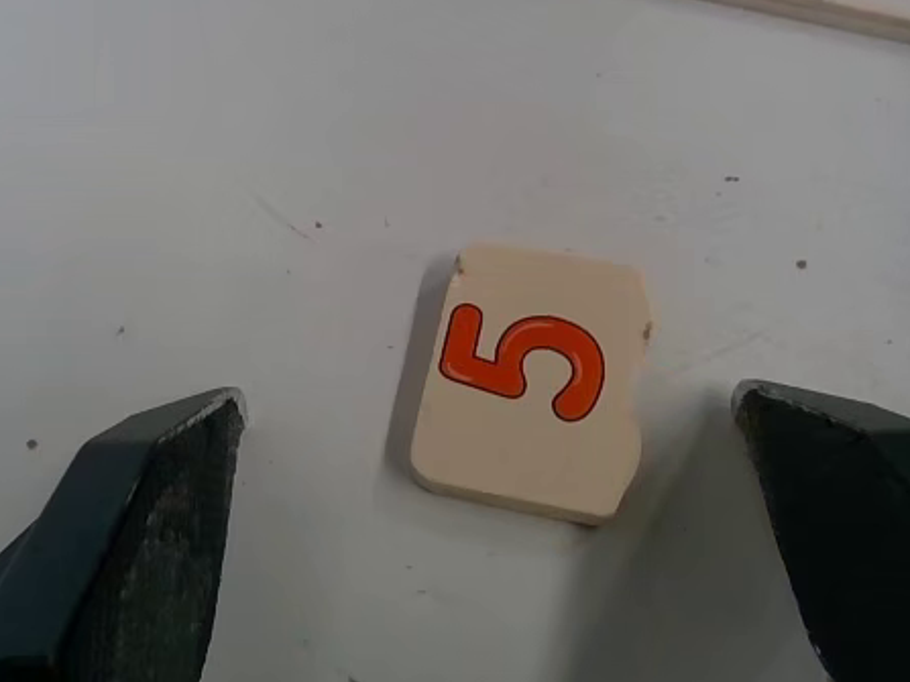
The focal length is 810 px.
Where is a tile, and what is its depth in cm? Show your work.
Location: (528, 426)
Edge pixels: (433, 360), (632, 400)
Size in pixels = sqrt((632 - 433)**2 + (400 - 360)**2) = 203 px
Physical size ~ 2.6 cm
Depth = focal length * physical size / size in pixels = 810 * 2.6 / 203 = 10.4 cm
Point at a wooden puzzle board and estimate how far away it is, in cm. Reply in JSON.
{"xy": [845, 3], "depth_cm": 13.8}
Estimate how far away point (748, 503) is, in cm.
9.8
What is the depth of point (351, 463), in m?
0.100
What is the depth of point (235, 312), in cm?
11.1
